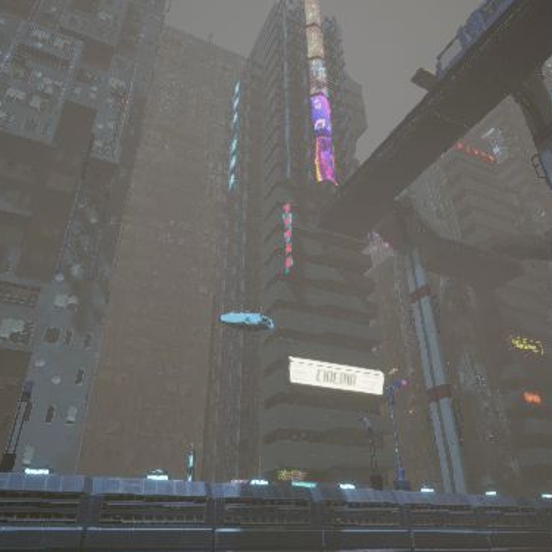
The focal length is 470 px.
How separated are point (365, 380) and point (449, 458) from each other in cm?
1059

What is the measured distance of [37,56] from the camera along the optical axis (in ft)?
153

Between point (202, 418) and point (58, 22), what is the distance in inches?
2154

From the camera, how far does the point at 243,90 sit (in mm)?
66682

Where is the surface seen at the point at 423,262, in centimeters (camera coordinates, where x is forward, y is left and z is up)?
(4388, -1373, 133)

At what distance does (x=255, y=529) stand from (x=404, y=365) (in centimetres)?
4083

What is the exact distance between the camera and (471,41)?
112 feet

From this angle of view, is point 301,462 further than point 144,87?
No

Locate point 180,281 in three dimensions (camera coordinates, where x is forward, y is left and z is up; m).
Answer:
(73.21, 14.83, -0.75)

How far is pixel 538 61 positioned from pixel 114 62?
40.6 m

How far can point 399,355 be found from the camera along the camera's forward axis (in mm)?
62476

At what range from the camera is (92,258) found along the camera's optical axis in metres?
42.1

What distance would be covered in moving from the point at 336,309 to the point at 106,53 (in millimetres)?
39446

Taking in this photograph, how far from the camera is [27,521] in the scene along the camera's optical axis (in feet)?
70.3

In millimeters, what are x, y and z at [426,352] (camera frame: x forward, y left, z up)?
(40812, -12914, -6478)

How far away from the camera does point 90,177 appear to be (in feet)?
150

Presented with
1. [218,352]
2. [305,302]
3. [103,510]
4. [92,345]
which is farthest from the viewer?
[218,352]

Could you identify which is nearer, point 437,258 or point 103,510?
point 103,510

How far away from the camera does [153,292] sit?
7052cm

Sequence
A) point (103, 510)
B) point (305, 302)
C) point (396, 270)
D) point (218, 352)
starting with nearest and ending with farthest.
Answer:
point (103, 510), point (305, 302), point (218, 352), point (396, 270)

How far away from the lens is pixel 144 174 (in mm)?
78783

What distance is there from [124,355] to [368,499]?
44.7 meters
